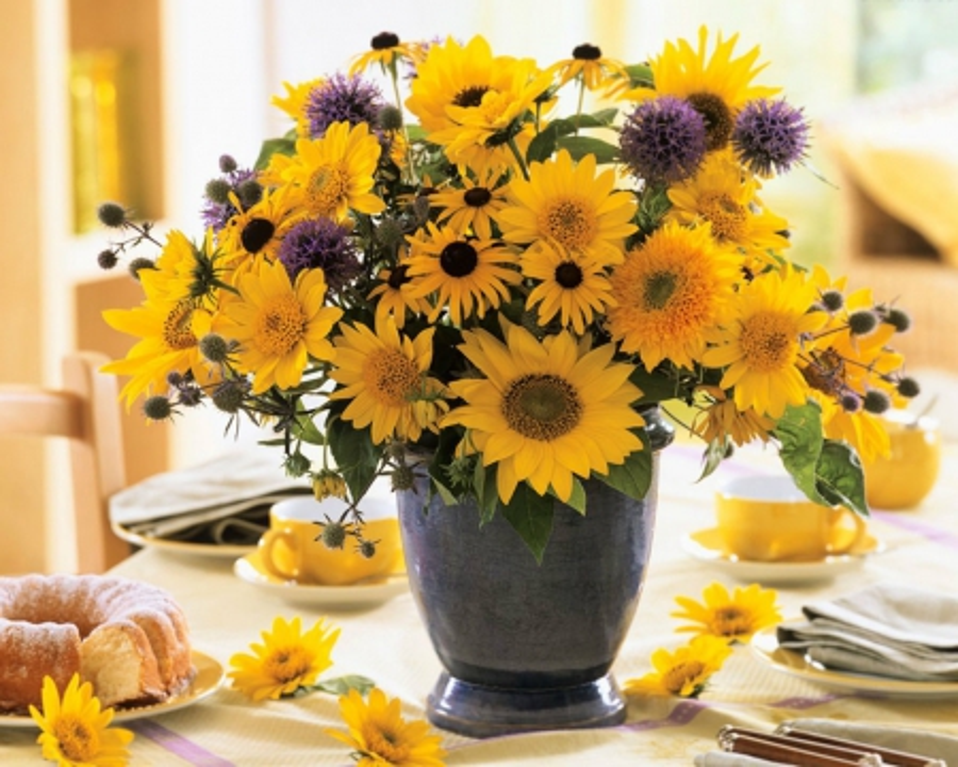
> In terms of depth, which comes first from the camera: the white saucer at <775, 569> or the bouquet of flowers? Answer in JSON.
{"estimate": "bouquet of flowers"}
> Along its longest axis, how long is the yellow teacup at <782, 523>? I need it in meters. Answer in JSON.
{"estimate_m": 0.12}
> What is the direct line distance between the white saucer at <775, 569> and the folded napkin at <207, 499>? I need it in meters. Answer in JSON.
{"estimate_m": 0.50}
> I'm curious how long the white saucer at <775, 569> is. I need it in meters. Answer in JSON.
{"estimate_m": 0.16}
